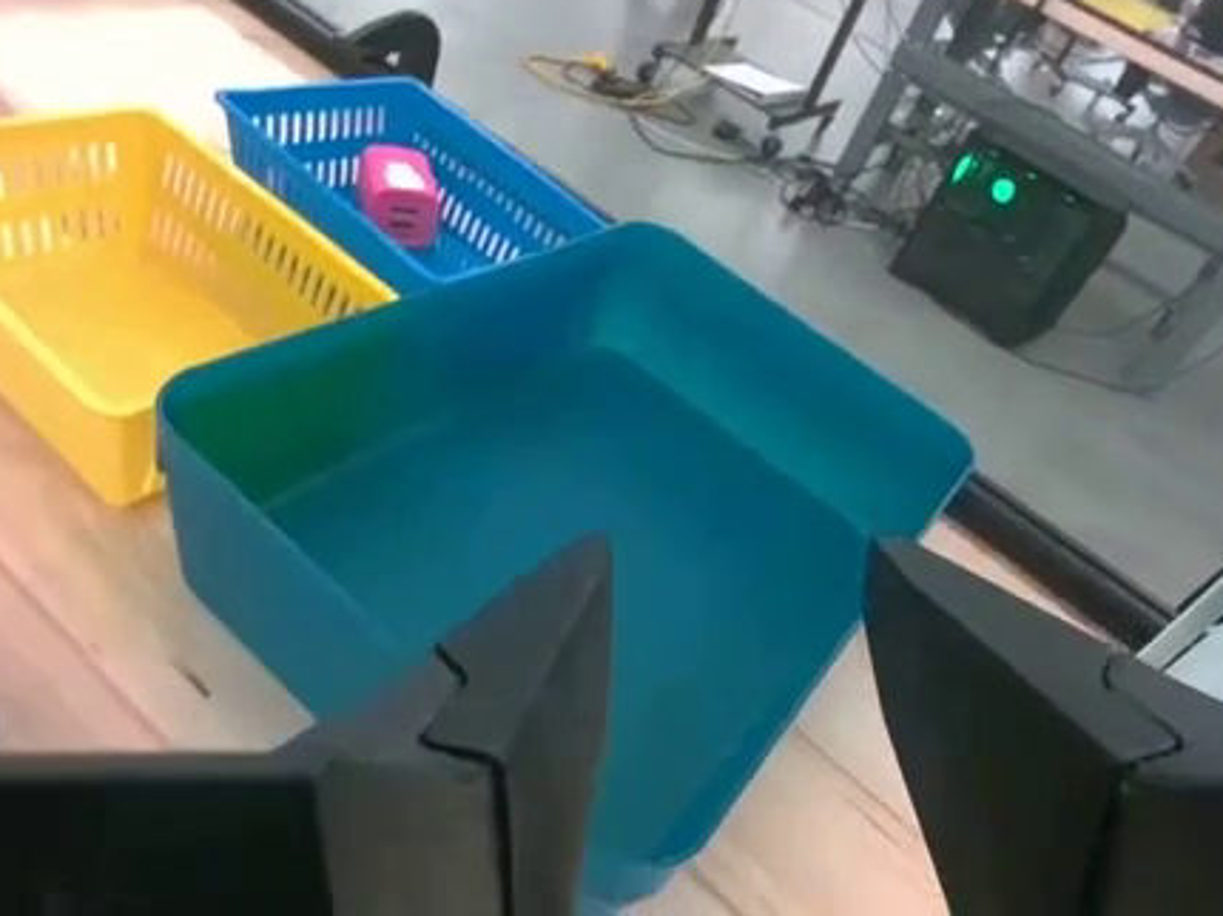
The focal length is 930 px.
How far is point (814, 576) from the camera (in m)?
0.390
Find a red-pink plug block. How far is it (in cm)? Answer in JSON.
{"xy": [396, 180], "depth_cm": 44.0}
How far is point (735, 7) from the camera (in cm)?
355.5
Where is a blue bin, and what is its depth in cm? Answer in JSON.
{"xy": [584, 393], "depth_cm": 42.6}
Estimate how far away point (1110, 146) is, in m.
2.653
